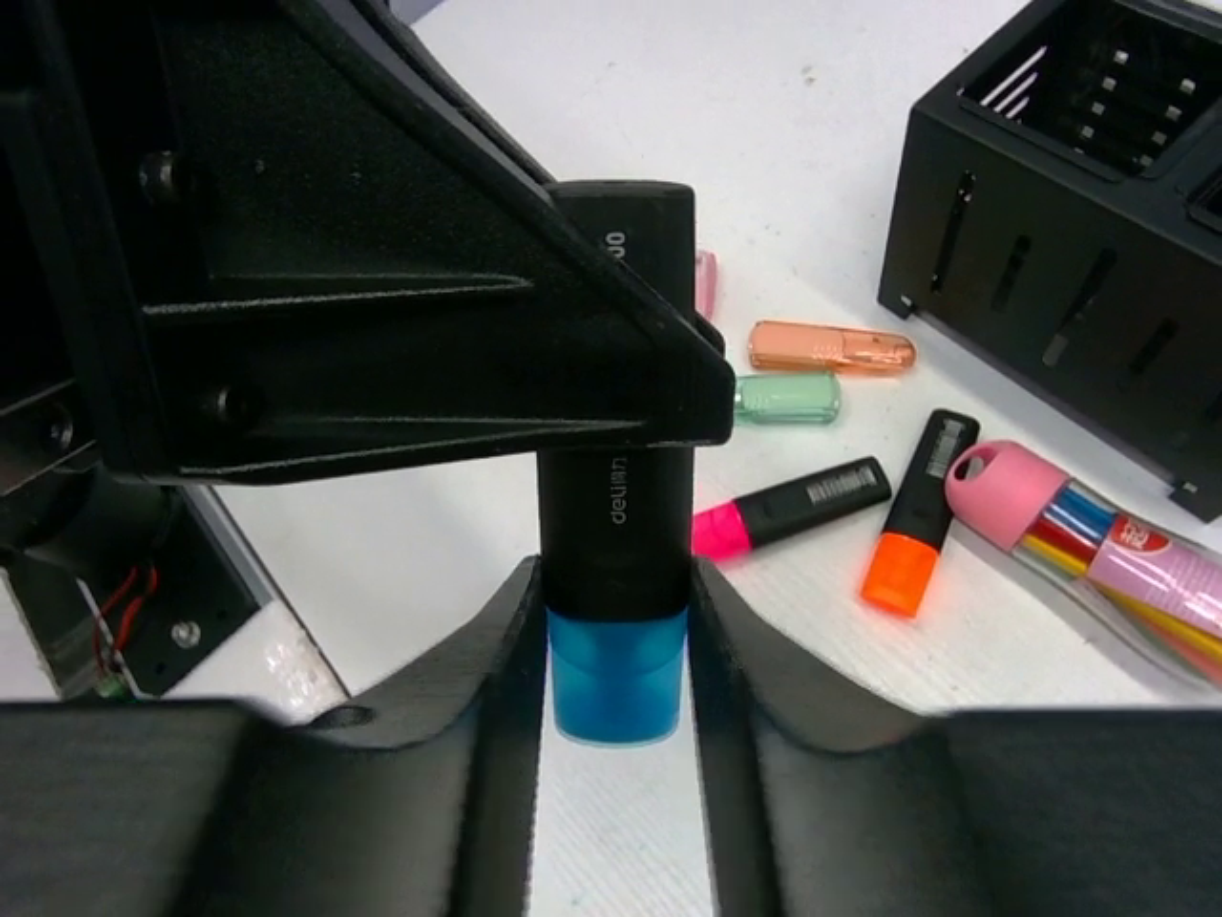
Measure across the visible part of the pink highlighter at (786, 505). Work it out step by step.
Real size ≈ 2.5 cm
Opposite edges: (778, 485), (797, 533)
Apparent size = sqrt((797 - 778)^2 + (533 - 485)^2) = 52 px
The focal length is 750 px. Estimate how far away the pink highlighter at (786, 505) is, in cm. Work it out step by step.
Depth = focal length * real size / apparent size = 750 * 2.5 / 52 = 36.1 cm
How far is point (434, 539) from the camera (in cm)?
40.4
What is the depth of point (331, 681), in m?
0.378
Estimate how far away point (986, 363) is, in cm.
38.4
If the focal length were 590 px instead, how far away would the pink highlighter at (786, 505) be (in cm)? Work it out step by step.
Depth = focal length * real size / apparent size = 590 * 2.5 / 52 = 28.4 cm
